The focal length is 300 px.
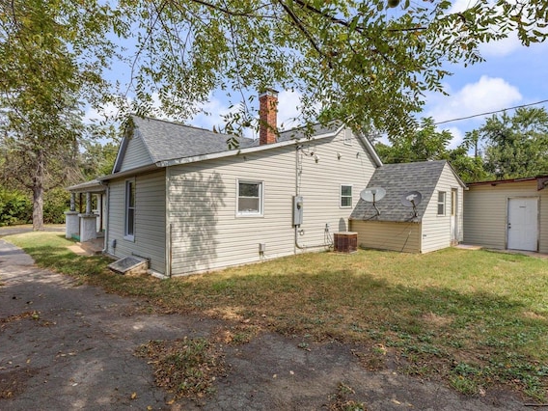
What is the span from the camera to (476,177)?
20.7m

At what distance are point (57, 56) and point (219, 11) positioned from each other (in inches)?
117

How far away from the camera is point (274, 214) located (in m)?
9.72

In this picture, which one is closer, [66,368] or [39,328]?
[66,368]

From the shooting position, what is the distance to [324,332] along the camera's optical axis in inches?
165

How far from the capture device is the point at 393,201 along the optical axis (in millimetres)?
11896

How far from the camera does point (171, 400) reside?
2687 millimetres

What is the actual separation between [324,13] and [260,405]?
12.9 ft

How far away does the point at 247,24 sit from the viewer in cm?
554

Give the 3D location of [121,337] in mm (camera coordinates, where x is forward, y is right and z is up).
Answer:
(4122, -2108, -1819)

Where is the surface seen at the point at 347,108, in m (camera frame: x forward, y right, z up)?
(5.24, 1.32, 1.73)

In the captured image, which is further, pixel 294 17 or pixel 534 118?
pixel 534 118

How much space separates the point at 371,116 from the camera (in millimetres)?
4816

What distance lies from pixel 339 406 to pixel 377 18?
3.84 meters

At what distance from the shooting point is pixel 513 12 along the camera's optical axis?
3.13 metres

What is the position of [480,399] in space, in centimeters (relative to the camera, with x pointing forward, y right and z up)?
(267, 190, -178)

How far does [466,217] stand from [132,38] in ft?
47.0

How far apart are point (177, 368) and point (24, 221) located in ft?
92.2

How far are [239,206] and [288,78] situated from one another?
3998mm

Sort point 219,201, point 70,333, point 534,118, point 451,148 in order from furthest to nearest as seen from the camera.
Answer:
point 534,118, point 451,148, point 219,201, point 70,333

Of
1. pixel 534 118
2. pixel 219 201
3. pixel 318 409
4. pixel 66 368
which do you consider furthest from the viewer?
pixel 534 118

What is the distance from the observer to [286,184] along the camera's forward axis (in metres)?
10.1

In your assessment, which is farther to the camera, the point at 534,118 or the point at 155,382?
the point at 534,118
